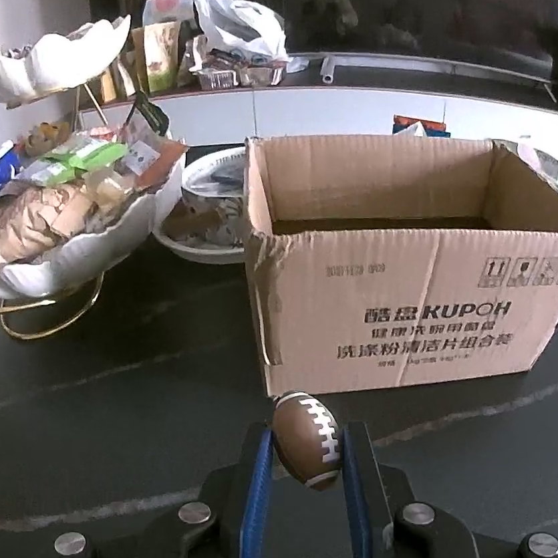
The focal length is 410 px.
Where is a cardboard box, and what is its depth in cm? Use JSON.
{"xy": [403, 260], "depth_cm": 22.5}
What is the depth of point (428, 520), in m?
0.076
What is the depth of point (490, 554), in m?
0.069
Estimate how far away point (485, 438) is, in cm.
29.1
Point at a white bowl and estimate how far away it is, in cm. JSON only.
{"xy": [57, 61], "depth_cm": 28.3}
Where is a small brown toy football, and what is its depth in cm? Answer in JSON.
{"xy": [303, 426], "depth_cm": 11.6}
